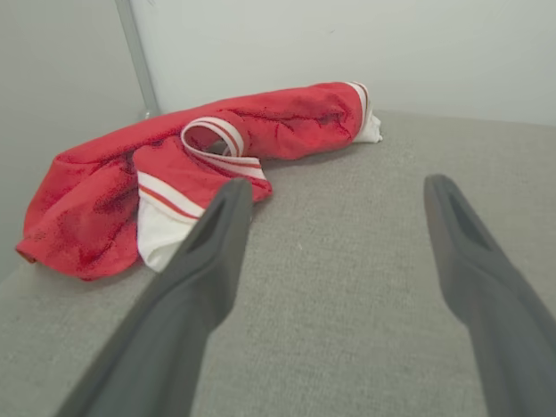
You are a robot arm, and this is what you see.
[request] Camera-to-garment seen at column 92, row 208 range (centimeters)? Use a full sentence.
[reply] Along the camera's viewing axis, the garment seen at column 92, row 208 is 32.4 cm out.
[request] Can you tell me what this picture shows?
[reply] A crumpled red garment with white striped trim lies on a grey surface near a pale wall, with two dark gripper fingers in the foreground.
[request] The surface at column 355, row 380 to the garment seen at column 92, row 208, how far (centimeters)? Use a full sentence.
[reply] Between the surface at column 355, row 380 and the garment seen at column 92, row 208, the distance is 21.1 cm.
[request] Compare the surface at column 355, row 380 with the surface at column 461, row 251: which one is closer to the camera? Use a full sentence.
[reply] Looking at the surface at column 355, row 380 and the surface at column 461, row 251, the camera sits closer to the surface at column 461, row 251.
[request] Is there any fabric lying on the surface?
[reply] Yes, there is.
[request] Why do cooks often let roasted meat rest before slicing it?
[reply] Resting helps the meat keep more of its juices when it is cut.
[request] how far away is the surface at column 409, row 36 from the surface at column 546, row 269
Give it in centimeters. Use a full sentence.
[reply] The surface at column 546, row 269 and the surface at column 409, row 36 are 43.4 cm apart.
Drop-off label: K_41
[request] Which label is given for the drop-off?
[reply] K_41
